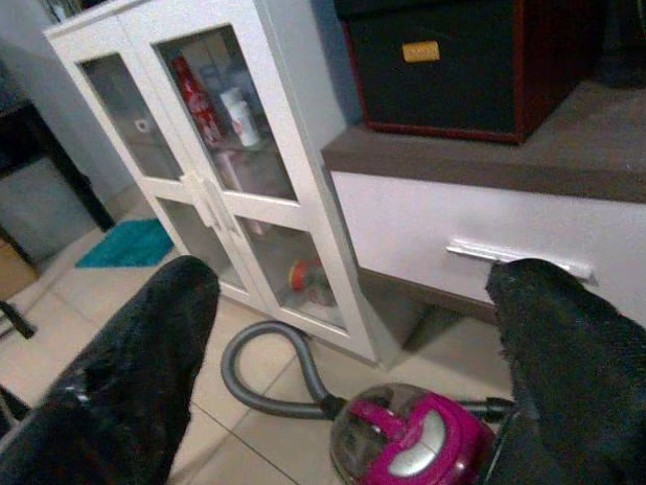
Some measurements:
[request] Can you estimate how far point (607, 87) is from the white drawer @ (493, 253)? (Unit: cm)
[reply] It comes to 24.7 cm.
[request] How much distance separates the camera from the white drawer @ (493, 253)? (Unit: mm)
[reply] Roughly 526 mm from the viewpoint.
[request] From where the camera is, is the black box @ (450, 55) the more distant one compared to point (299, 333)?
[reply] No.
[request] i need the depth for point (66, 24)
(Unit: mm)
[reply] Depth: 835 mm.
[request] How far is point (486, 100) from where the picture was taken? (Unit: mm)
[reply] Its depth is about 471 mm.
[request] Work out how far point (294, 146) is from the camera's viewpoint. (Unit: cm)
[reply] Somewhere near 62.8 cm.
